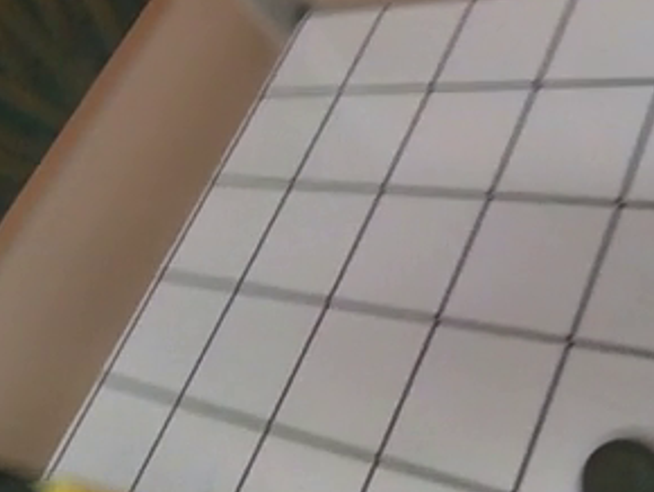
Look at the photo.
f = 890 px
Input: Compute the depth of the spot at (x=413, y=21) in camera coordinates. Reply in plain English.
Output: The depth of the spot at (x=413, y=21) is 79.0 centimeters.
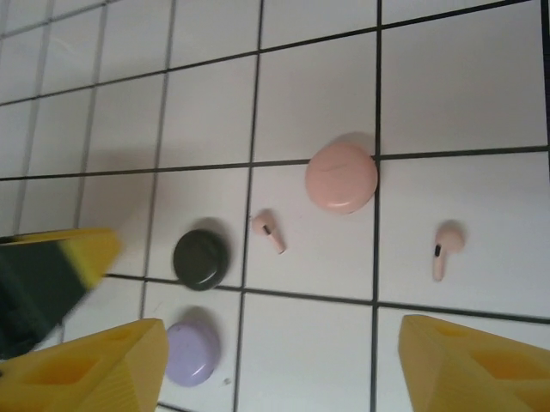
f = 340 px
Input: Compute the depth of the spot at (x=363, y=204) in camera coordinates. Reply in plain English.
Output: The depth of the spot at (x=363, y=204) is 22.7 centimeters.
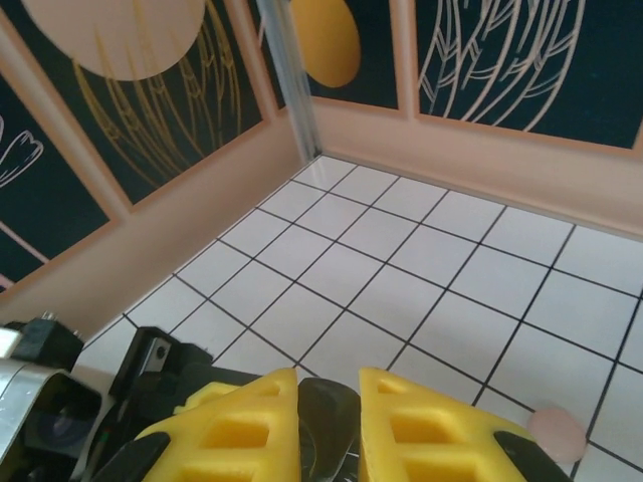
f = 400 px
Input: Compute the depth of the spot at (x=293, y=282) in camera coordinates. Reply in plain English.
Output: The depth of the spot at (x=293, y=282) is 61.1 centimeters.
